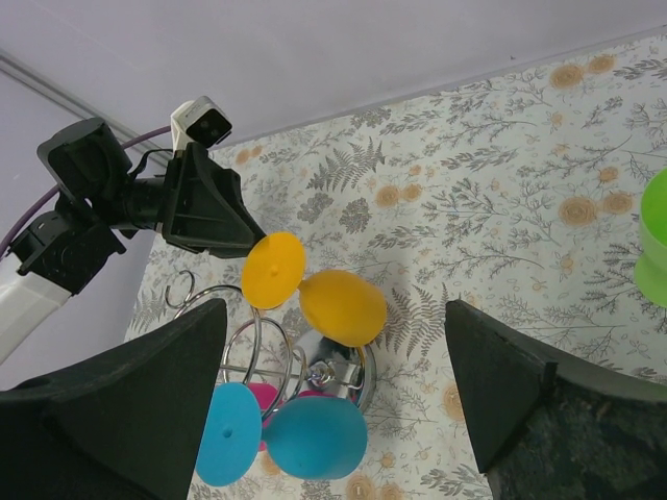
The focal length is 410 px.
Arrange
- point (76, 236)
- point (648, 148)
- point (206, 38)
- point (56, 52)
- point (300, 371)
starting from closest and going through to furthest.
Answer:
point (76, 236), point (648, 148), point (300, 371), point (206, 38), point (56, 52)

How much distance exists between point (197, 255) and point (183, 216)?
1.573 ft

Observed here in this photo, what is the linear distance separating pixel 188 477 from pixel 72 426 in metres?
0.06

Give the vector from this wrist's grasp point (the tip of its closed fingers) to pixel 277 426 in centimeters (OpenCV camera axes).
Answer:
(-5.4, 14.1, 22.7)

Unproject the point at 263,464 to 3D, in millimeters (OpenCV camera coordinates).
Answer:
(-109, 307, 594)

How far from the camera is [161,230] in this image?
1.312ft

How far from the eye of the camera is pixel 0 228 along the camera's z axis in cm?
76.1

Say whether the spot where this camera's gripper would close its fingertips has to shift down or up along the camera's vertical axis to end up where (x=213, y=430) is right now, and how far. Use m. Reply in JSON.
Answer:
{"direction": "down", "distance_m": 0.124}

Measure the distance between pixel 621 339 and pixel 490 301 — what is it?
13.8 centimetres

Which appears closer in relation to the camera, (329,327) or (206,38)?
(329,327)

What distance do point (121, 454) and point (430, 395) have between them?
0.47 m

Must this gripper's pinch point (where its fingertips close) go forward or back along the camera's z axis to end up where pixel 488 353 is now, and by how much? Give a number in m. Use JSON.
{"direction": "back", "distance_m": 0.043}

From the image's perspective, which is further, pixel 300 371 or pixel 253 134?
pixel 253 134

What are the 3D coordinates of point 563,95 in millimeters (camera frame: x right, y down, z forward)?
(304, -214, 543)

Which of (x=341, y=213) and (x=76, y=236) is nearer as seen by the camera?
(x=76, y=236)

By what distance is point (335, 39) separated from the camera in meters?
0.62

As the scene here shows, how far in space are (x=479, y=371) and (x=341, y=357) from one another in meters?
0.47

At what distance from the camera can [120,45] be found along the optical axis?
2.271 feet

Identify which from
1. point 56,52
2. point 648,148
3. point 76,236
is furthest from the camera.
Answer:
point 56,52

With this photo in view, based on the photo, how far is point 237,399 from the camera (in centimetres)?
32.3

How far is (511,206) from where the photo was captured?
1.735ft

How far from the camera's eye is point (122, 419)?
0.08 meters

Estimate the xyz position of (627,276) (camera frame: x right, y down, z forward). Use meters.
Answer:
(0.313, 0.024, 0.434)

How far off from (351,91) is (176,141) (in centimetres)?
40.0

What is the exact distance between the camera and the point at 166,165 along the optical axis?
3.414ft

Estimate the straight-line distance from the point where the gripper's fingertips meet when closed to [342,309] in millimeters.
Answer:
290

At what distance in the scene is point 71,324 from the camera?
85.3cm
